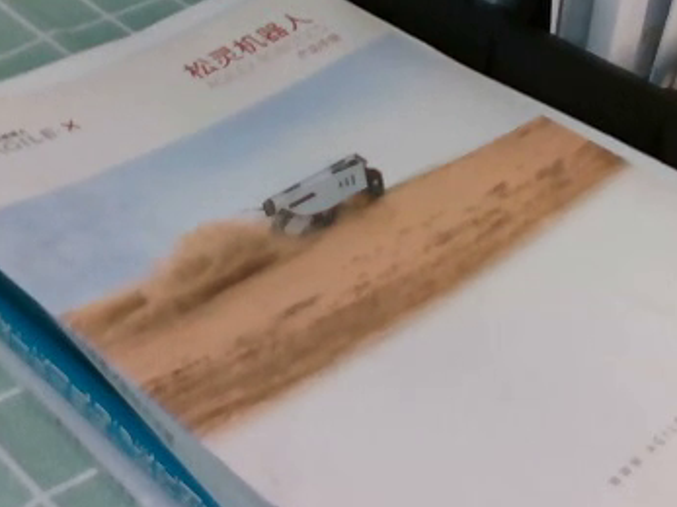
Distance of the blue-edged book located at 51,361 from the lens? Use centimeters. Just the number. 38.3
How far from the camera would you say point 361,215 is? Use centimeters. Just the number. 41.4
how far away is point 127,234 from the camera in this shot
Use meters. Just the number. 0.407
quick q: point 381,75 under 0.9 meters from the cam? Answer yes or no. Yes.
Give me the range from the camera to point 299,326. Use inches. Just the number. 14.6
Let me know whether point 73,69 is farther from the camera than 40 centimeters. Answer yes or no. Yes.
